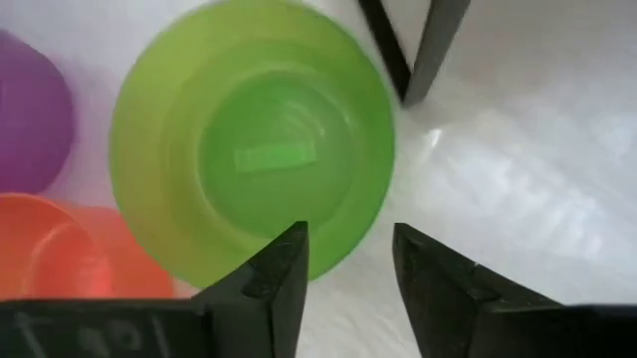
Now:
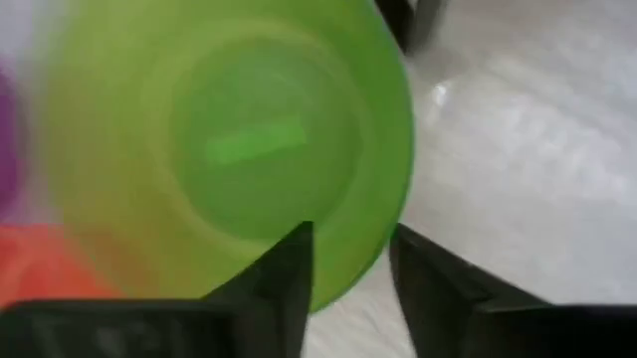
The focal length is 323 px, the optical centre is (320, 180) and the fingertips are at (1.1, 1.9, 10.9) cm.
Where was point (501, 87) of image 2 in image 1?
[484, 140]
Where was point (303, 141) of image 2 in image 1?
[310, 160]
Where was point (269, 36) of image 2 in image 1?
[290, 74]
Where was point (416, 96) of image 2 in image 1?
[406, 137]
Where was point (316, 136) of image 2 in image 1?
[321, 158]
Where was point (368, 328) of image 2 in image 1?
[351, 329]
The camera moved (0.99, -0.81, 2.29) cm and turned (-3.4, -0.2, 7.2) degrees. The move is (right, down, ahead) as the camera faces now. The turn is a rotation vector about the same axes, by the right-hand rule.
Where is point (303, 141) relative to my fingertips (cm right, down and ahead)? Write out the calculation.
In image 1: (310, 160)
Lens distortion: small
Corrected for the turn = (310, 160) rotated by (3.4, 0.2, -7.2) degrees = (307, 142)
Disparity in x = 307 − 303 = 4 px, too small to triangulate
Depth by eye ≈ 15.0 cm
Right of the camera = (x − centre x) × depth / focal length = (303 − 320) × 15.0 / 323 = -0.8 cm
Down from the camera = (y − centre y) × depth / focal length = (141 − 180) × 15.0 / 323 = -1.8 cm
From the fingertips = (right, down, depth) − fingertips = (-0.8, -1.8, 15.0) − (1.1, 1.9, 10.9) = (-1.9, -3.7, 4.1) cm
Between the fingers? no
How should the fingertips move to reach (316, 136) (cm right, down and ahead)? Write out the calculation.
In image 1: (321, 158)
Lens distortion: small
Corrected for the turn = (321, 158) rotated by (3.4, 0.2, -7.2) degrees = (318, 139)
Disparity in y = 139 − 136 = 3 px, too small to triangulate
Depth by eye ≈ 14.8 cm
Right of the camera = (x − centre x) × depth / focal length = (316 − 320) × 14.8 / 323 = -0.2 cm
Down from the camera = (y − centre y) × depth / focal length = (136 − 180) × 14.8 / 323 = -2.0 cm
From the fingertips = (right, down, depth) − fingertips = (-0.2, -2.0, 14.8) − (1.1, 1.9, 10.9) = (-1.3, -3.9, 3.9) cm
Between the fingers? no
